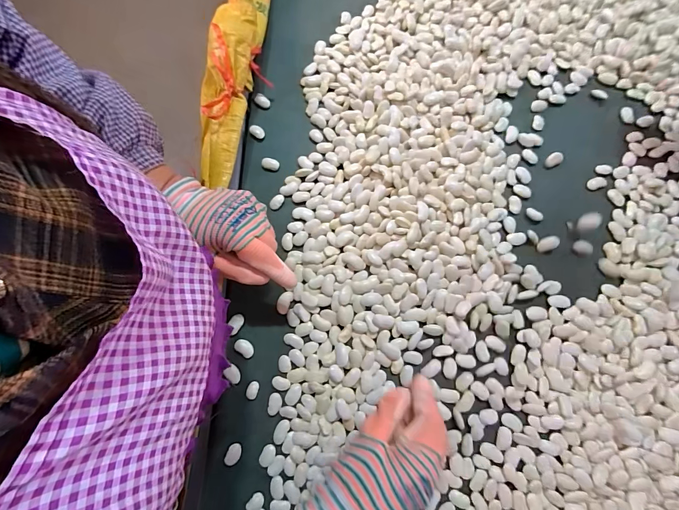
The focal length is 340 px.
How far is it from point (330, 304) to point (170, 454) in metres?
0.214

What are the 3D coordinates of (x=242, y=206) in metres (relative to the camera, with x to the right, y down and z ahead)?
(-0.089, -0.045, 0.308)

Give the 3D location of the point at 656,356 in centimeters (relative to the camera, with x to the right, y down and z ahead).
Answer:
(33.9, 10.8, 36.1)

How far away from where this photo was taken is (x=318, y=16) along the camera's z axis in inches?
18.51

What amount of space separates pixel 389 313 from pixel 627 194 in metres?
0.326

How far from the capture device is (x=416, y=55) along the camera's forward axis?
0.437m

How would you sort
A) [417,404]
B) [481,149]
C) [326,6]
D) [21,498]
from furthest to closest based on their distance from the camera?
[326,6]
[481,149]
[417,404]
[21,498]

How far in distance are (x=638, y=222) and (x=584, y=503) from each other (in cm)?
31.0

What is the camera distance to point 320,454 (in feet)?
1.135

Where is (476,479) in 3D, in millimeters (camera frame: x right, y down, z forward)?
(142, 234, 351)

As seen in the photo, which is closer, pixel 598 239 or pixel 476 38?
pixel 598 239

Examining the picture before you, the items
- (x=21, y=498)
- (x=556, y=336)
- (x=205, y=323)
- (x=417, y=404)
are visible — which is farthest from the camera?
(x=556, y=336)

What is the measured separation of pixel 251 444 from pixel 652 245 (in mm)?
498

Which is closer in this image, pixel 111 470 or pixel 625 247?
pixel 111 470

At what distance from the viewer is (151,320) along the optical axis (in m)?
0.194

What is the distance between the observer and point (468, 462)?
0.353 m

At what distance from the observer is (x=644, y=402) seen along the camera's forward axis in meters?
0.349

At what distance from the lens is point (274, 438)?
356 mm

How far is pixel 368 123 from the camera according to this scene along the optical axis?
0.420 m

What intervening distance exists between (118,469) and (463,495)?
0.332 metres

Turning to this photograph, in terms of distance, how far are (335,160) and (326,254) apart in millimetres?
120

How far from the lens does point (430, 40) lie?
0.440m
